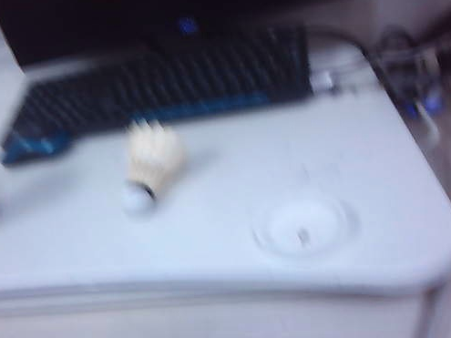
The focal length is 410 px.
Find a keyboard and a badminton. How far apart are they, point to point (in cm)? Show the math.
Keyboard: pixel (168, 87), depth: about 55.9 cm
Badminton: pixel (150, 168), depth: about 39.7 cm
Offset across the image: about 11.7 cm
Depth offset = 55.9 - 39.7 = 16.2 cm
Distance = sqrt(offset across the image^2 + depth offset^2) = sqrt(11.7^2 + 16.2^2) = 20.0 cm
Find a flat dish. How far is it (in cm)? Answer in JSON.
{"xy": [302, 227], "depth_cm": 31.9}
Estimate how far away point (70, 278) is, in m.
0.348
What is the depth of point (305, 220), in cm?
32.4
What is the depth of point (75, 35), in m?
0.579
